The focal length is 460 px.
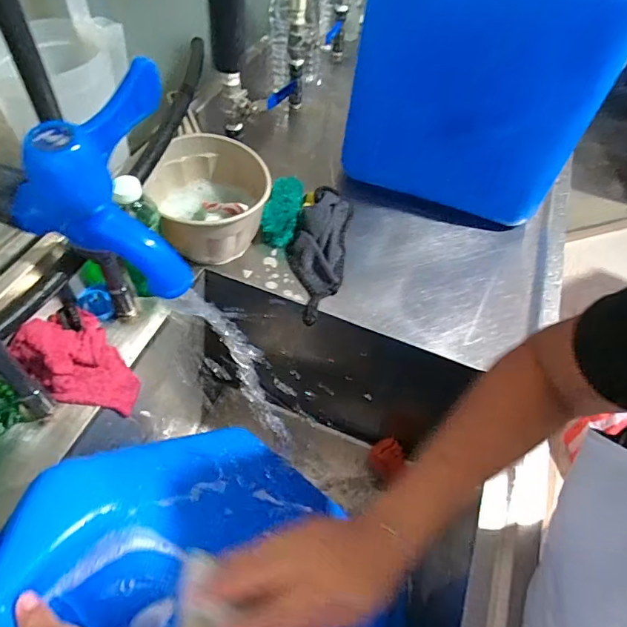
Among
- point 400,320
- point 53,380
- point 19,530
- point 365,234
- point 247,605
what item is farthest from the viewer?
point 365,234

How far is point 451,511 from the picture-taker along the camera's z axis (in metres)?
0.392

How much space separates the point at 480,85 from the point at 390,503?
53.2 cm

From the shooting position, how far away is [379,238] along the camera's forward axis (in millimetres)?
705

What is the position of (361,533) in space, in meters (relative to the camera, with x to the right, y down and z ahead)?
(0.039, 0.178, 0.382)

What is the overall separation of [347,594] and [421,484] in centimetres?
10.7

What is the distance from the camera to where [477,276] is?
0.681m

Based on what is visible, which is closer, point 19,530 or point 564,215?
point 19,530

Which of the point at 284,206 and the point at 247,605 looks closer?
the point at 247,605

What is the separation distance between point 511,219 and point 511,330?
203 millimetres

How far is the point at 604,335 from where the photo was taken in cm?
35.7

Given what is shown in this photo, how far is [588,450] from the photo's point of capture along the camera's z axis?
309 millimetres

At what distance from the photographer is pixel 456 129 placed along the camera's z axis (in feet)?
2.138

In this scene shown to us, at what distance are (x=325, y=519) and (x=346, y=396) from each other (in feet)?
1.273

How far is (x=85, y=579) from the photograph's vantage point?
1.220 ft

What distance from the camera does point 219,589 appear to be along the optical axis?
0.336 metres

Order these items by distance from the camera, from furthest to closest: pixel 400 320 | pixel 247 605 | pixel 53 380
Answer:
pixel 400 320 > pixel 53 380 > pixel 247 605

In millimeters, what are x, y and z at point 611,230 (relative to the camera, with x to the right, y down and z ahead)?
(1290, -365, 2012)

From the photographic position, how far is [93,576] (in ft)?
1.221

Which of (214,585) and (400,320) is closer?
(214,585)

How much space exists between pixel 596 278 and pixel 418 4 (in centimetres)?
169.0

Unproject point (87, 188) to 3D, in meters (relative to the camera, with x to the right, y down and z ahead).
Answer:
(-0.089, -0.050, 0.179)

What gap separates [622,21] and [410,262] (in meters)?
0.371
